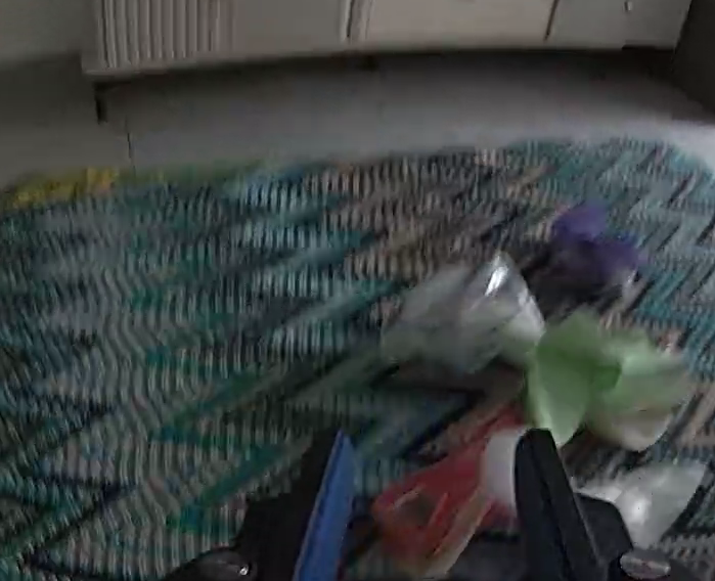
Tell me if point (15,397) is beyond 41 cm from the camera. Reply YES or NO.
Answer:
NO
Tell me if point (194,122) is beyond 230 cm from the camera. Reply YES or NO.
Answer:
NO
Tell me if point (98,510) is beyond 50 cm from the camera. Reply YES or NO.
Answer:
NO
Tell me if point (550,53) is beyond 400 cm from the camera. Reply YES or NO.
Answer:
NO
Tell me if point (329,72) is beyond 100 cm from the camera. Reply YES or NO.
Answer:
YES
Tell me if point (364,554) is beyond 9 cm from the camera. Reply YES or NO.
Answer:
YES
